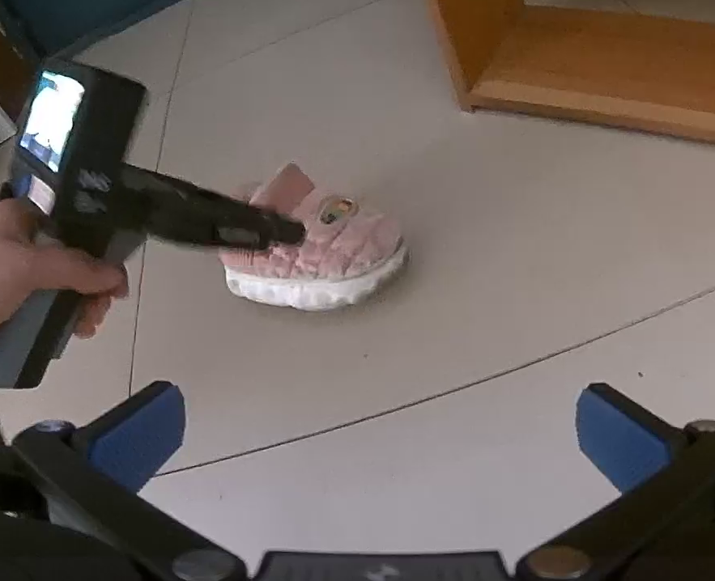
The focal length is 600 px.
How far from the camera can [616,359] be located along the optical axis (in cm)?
35.4

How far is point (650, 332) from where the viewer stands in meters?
0.355

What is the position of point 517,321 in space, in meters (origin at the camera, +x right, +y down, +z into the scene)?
(0.108, 0.022, 0.398)

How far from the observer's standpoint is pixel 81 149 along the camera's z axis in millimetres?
250

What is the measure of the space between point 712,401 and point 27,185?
40.1 centimetres

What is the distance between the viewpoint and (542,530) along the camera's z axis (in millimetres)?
311

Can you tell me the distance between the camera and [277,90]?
0.693m

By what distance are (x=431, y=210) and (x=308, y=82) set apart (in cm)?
28.9

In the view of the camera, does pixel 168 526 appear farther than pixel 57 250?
No

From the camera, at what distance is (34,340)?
11.07 inches

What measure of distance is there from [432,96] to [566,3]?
0.199 m

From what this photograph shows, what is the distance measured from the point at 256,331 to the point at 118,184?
229 mm

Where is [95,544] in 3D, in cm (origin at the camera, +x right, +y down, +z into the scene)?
(-3.0, 3.0, 6.0)

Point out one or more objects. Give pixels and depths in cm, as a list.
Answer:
- shelf [693, 76]: 43.4 cm

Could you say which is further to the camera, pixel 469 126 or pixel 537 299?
pixel 469 126

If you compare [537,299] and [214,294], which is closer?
[537,299]

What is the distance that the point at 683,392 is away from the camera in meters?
0.323

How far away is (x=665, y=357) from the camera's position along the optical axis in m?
0.341
